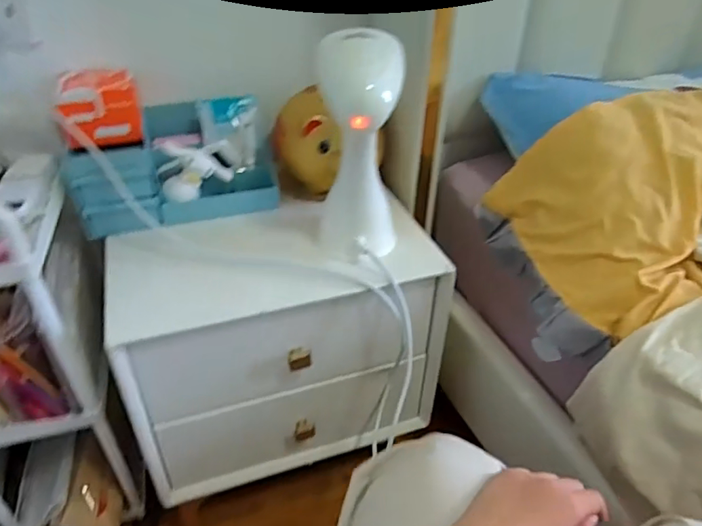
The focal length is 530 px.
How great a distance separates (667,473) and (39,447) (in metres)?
1.00

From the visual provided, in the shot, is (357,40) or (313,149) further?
(313,149)

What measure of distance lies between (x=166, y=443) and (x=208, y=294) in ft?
0.81

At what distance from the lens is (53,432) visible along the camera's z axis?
734mm

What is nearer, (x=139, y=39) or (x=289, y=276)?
(x=289, y=276)

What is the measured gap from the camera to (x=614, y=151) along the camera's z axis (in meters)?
0.74

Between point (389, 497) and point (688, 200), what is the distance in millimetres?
561

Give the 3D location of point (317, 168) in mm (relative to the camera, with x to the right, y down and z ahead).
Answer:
(-51, -144, 805)

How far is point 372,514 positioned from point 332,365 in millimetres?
291

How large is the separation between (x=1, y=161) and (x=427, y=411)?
772mm

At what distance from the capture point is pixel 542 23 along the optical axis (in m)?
0.91

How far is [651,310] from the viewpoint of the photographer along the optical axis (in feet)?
2.07

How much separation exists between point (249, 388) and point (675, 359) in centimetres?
51.6

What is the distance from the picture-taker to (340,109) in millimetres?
591

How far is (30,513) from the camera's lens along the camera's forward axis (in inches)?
32.77

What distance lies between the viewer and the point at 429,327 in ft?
2.61

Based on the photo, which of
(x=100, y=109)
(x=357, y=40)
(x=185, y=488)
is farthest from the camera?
(x=185, y=488)

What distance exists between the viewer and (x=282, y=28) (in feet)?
2.99

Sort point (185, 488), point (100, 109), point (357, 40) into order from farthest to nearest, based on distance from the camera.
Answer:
point (185, 488) → point (100, 109) → point (357, 40)

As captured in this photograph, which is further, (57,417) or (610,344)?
(57,417)

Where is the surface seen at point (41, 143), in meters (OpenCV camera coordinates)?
(-0.457, -0.177, 0.775)

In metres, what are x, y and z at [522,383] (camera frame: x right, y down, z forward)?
(0.252, 0.177, 0.786)

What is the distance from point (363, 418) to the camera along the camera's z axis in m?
0.86
